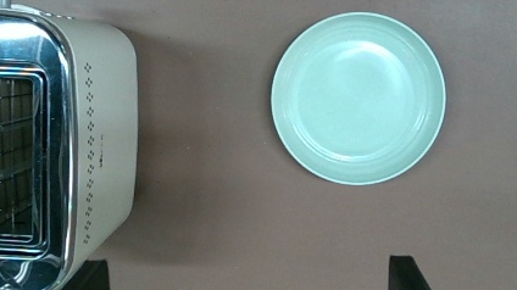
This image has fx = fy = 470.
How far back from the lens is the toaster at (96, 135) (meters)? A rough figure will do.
The toaster at (96, 135) sits about 0.44 m away.

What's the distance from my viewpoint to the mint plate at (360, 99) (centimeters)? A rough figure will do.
Looks like 55 cm.

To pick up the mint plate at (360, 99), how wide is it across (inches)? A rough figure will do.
I'd say 8 in.

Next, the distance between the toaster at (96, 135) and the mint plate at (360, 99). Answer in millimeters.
roughly 290 mm

